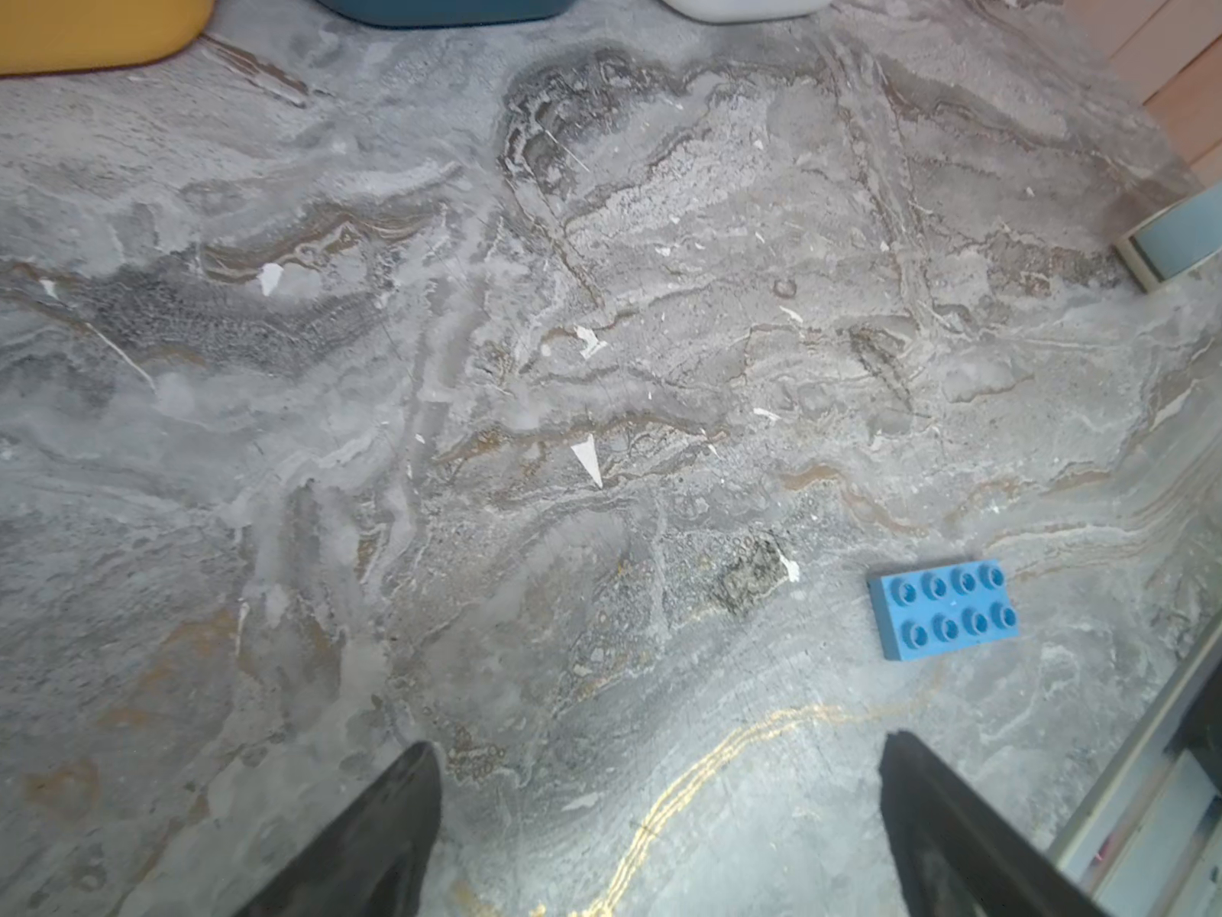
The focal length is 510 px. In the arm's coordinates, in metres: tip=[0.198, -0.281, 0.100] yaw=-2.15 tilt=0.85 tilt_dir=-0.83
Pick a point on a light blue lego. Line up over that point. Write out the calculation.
Light blue lego: pixel (943, 609)
Spot straight below the gripper: (593, 717)
Error right in the image ~ 0.144 m
Error up in the image ~ 0.036 m
Image right, in the arm's axes = (cos(yaw), sin(yaw)) = (cos(-2.15), sin(-2.15)) = (-0.547, -0.837)
Image up, in the arm's axes = (-sin(yaw), cos(yaw)) = (0.837, -0.547)
Move = error right * image right + error up * image up = 0.144 * (-0.547, -0.837) + 0.036 * (0.837, -0.547) = (-0.049, -0.140) m
Target = tip + move = (0.198, -0.281) + (-0.049, -0.140) = (0.149, -0.421) m
Distance to move = sqrt((-0.049)**2 + (-0.140)**2) = 0.148 m
Lined up to begin with (within 0.02 m)? 0.148 >= 0.02, so no
